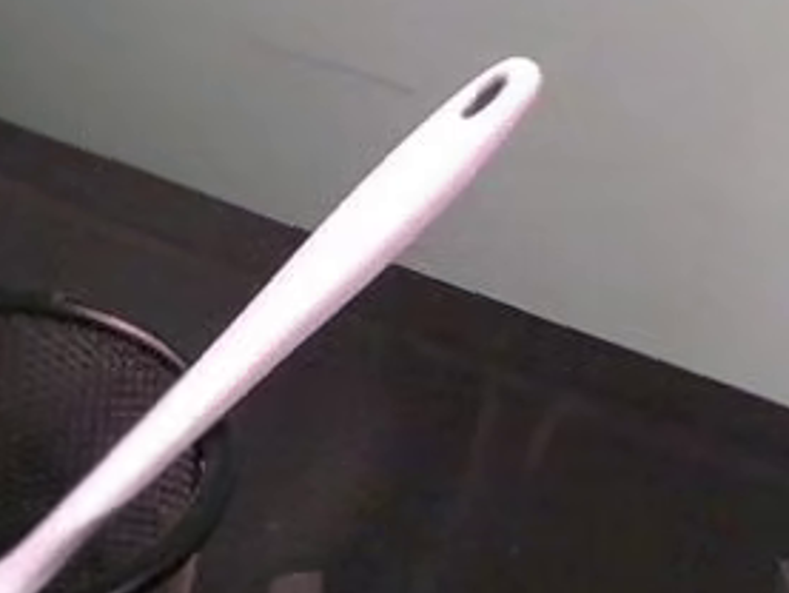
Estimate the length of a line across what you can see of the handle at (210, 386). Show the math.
Actual span ≈ 13.6 cm
Endpoints: (16, 582), (533, 64)
Span in the image = √((533 − 16)² + (582 − 64)²) = 732 px
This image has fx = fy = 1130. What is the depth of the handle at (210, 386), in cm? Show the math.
Distance = focal length × actual span / span in the image = 1130 × 13.6 / 732 = 21.0 cm
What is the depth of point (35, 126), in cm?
86.9
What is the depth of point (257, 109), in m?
0.808
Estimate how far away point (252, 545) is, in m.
0.330
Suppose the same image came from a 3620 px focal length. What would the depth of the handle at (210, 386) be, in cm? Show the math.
Distance = focal length × actual span / span in the image = 3620 × 13.6 / 732 = 67.3 cm
